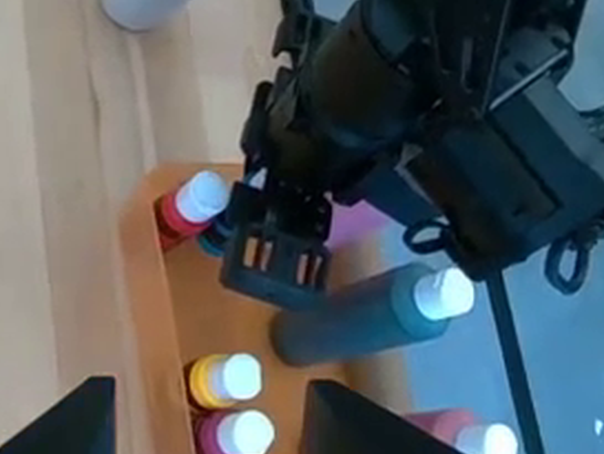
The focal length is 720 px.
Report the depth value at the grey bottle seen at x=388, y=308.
463 mm.
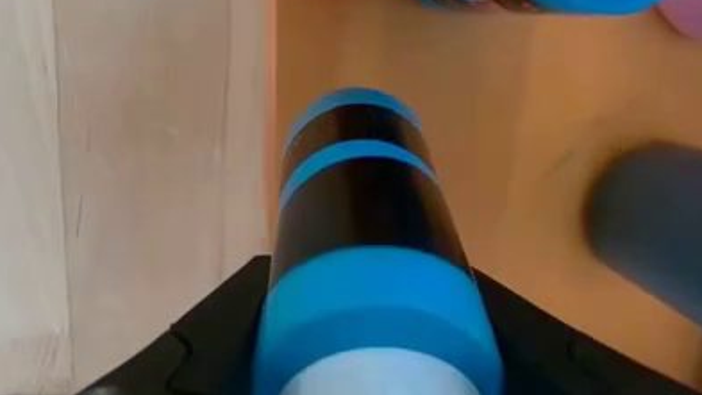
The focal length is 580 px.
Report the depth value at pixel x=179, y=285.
183 mm.
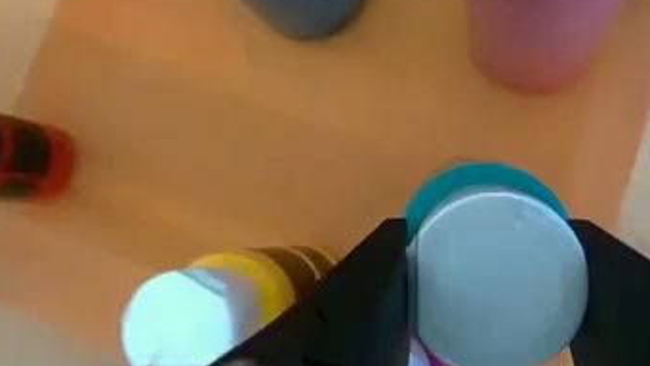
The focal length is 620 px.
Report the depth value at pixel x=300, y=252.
219 mm.
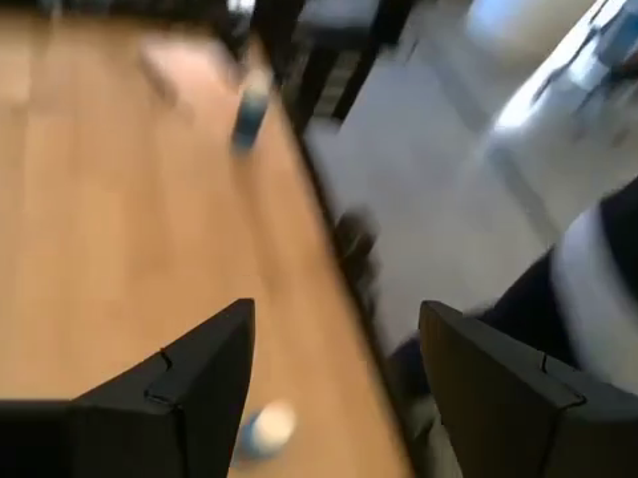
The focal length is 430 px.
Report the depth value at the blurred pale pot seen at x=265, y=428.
302 mm.
